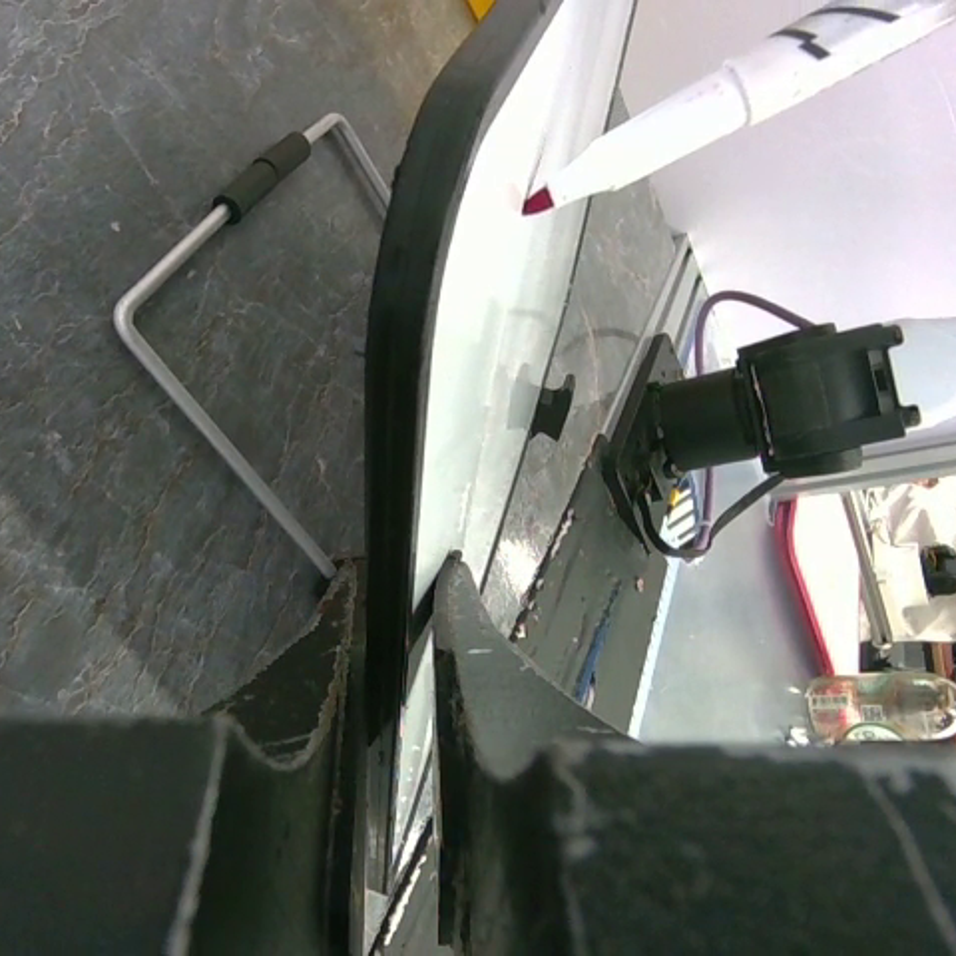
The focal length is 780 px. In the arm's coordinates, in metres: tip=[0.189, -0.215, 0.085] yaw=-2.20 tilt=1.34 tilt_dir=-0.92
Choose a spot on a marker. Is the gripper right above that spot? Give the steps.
Marker: pixel (835, 40)
Going straight down, the gripper lands at: (146, 625)
Offset right in the picture ~ -0.016 m (as if seen from straight overhead; perspective puts the point's pixel right of the landing spot)
Offset up in the picture ~ 0.060 m
Picture right, in the arm's axes = (cos(yaw), sin(yaw)) = (cos(-2.20), sin(-2.20)) = (-0.589, -0.808)
Picture up, in the arm's axes = (-sin(yaw), cos(yaw)) = (0.808, -0.589)
Move = offset right * picture right + offset up * picture up = -0.016 * (-0.589, -0.808) + 0.060 * (0.808, -0.589) = (0.058, -0.022) m
Target = tip + move = (0.189, -0.215) + (0.058, -0.022) = (0.247, -0.237) m
Distance to move = sqrt(0.058**2 + (-0.022)**2) = 0.062 m
Lined up (within 0.02 m)? 0.062 >= 0.02, so no
